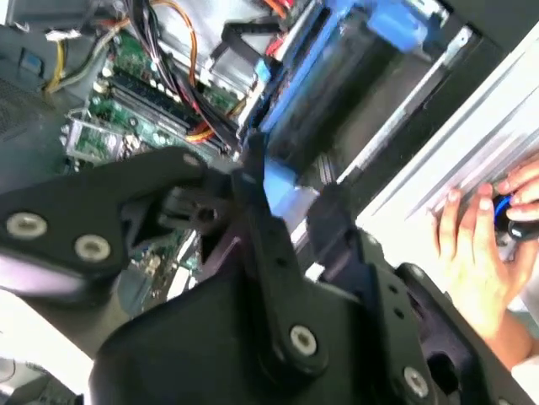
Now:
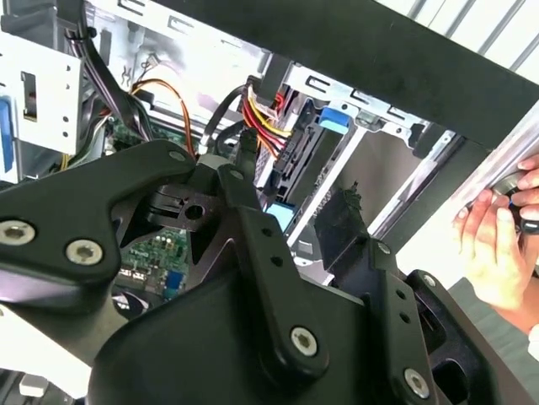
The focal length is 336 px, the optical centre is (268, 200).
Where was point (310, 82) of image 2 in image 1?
out of view
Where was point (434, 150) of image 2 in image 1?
[448, 52]
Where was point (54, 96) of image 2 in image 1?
out of view
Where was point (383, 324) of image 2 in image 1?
on the gripper
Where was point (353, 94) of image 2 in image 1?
out of view
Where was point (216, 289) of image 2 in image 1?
on the gripper
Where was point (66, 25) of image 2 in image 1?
out of view
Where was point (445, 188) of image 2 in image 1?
[453, 96]
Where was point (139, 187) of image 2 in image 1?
on the gripper
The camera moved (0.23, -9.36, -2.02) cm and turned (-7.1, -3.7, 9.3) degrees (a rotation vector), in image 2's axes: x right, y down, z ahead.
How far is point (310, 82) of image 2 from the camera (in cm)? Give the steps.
Same point in image 1: out of view, so can't triangulate
Depth: about 16.4 cm
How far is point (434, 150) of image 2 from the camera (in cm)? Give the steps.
Same point in image 1: (448, 52)
Lens distortion: small
Without the rotation = (448, 52) rotated by (7.1, 3.7, -9.3) degrees = (458, -41)
Disparity in y = -41 - 150 = -191 px
Pixels from centre = -41 - 200 = -241 px
Depth = (focal length * move down - pixels from centre * move ahead) / disparity = (336 * (-9.36) - (-241) * (-2.02)) / (-191) = (-3144.96 - 486.82) / (-191) = -3631.78 / (-191) = 19.0 cm
